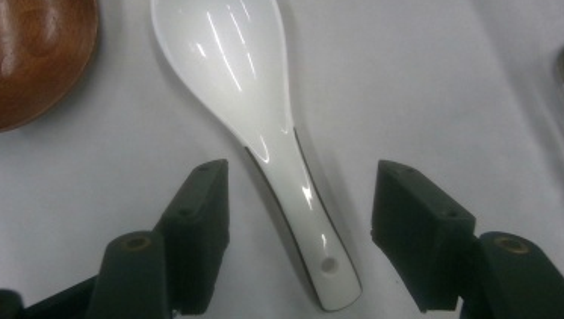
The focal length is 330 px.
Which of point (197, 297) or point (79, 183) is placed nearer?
point (197, 297)

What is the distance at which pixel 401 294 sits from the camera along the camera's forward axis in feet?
0.418

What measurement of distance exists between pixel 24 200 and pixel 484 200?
6.94 inches

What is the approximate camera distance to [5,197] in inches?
4.61

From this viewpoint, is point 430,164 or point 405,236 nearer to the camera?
point 405,236

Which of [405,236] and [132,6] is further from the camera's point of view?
[132,6]

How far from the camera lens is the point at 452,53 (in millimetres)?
135

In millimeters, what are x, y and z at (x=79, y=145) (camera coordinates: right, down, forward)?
(-76, -5, 120)

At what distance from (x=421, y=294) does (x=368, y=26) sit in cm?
10.3

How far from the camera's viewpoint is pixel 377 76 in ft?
0.432

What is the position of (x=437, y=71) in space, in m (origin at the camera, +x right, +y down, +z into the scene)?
(0.063, -0.035, 0.134)

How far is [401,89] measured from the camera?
0.434 ft

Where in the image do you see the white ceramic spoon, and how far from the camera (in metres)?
(269, 124), 0.114 metres

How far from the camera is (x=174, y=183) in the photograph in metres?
0.122

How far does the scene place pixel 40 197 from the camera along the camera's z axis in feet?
0.387

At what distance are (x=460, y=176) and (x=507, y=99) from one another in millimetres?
38

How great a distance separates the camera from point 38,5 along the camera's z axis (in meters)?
0.105

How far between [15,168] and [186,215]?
0.307 ft
